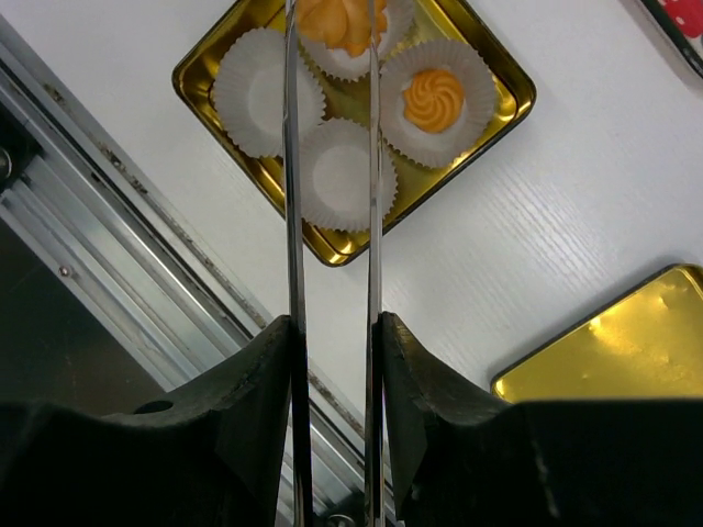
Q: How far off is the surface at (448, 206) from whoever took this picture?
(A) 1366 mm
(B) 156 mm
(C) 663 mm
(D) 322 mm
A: D
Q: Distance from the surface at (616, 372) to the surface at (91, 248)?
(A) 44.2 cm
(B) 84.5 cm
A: A
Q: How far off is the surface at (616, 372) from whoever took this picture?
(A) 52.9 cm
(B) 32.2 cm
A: B
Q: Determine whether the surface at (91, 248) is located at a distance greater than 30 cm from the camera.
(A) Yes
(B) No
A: A
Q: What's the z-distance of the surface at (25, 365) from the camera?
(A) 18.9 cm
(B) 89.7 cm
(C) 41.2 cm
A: C
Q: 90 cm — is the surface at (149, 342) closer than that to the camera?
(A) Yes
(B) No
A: A
